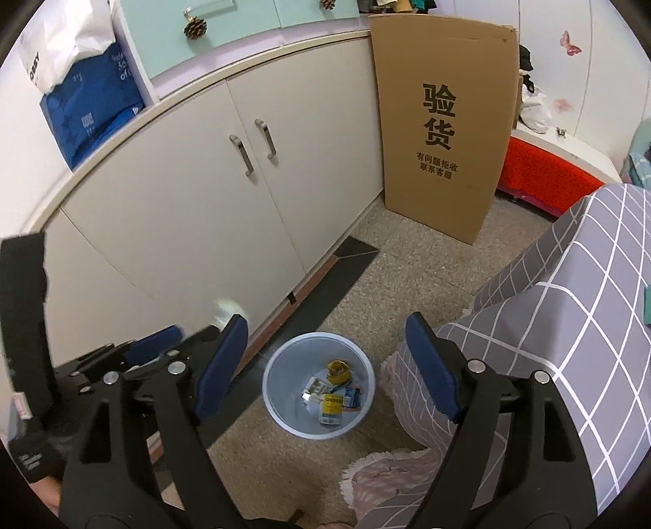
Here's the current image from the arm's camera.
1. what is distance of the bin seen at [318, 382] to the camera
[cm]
68.1 centimeters
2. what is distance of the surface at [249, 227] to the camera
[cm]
59.5 centimeters
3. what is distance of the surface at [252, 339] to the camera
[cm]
79.5 centimeters
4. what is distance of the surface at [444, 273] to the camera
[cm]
86.8 centimeters
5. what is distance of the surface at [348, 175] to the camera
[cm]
83.3 centimeters
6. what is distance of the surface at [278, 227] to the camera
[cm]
67.7 centimeters
